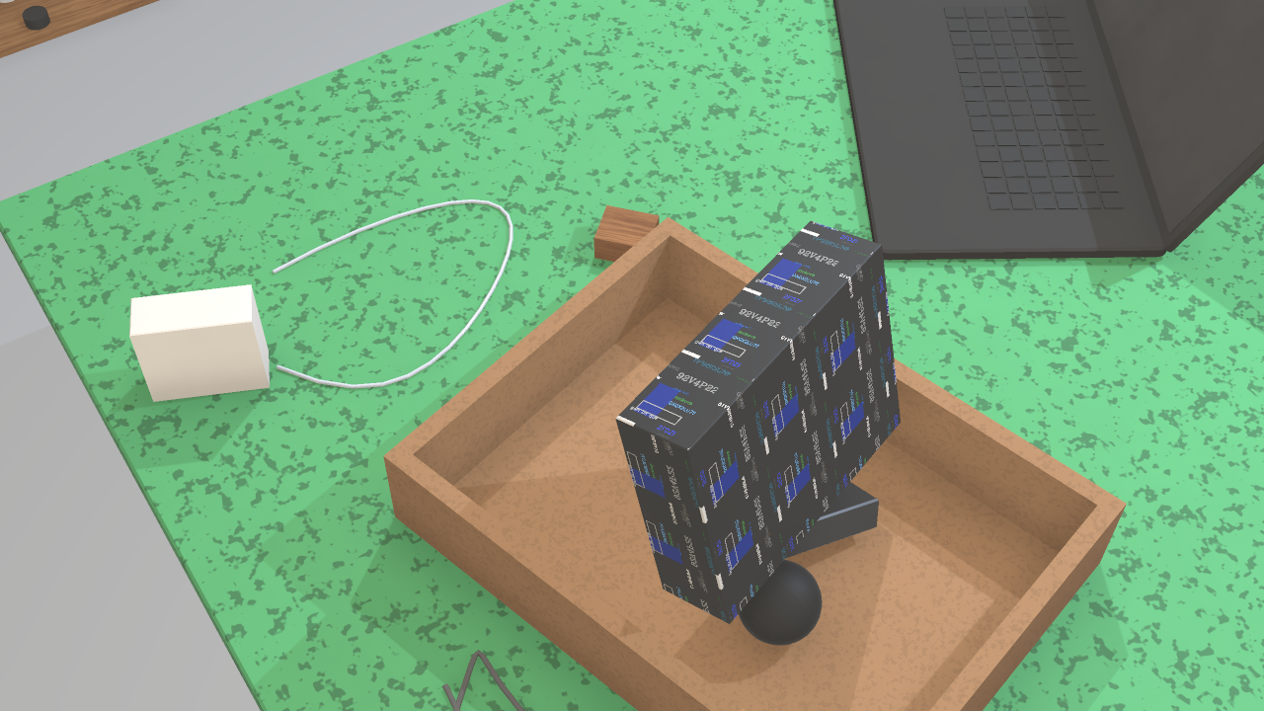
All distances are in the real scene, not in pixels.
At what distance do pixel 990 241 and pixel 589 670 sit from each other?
501 mm

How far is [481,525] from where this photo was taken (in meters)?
1.047

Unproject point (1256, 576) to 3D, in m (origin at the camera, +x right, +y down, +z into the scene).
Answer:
(0.437, 0.155, 1.116)

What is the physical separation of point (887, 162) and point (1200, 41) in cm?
27.3

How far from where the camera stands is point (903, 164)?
1355 mm

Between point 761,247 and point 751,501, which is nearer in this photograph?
point 751,501

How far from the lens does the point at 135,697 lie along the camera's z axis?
1879 mm

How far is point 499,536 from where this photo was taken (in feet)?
3.417

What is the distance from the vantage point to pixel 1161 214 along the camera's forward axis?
1.311m

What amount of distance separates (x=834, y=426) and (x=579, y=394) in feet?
0.786

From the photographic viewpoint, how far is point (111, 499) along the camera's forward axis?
6.742 ft

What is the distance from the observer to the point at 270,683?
1.056m

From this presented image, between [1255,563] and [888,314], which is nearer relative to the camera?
[888,314]

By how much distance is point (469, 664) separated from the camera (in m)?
1.062

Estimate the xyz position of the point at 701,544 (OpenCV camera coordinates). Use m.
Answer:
(0.043, 0.115, 0.973)

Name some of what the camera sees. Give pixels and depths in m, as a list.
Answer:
- block [621, 231]: 1.286 m

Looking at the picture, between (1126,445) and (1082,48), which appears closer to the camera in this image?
(1126,445)

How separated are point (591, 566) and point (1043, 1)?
29.13 inches
